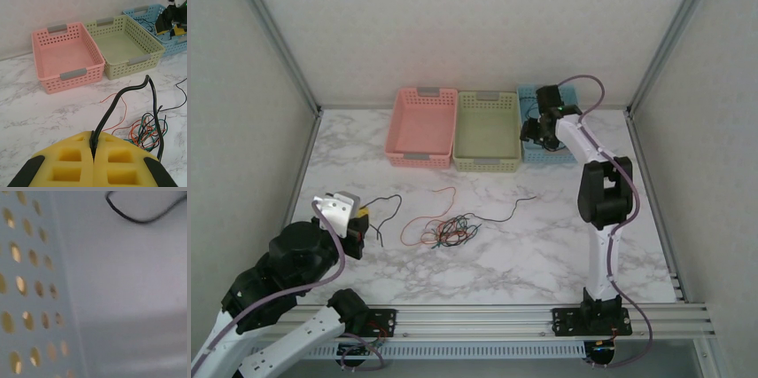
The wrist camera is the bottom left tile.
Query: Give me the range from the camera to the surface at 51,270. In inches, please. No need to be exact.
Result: About 7 inches.
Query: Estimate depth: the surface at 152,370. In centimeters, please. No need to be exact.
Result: About 17 centimeters.
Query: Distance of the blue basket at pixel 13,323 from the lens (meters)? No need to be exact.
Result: About 0.12 meters.
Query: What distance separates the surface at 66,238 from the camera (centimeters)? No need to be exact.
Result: About 18 centimeters.
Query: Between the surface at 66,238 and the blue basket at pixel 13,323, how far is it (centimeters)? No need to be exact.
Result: About 8 centimeters.
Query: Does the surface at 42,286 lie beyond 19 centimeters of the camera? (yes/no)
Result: No.
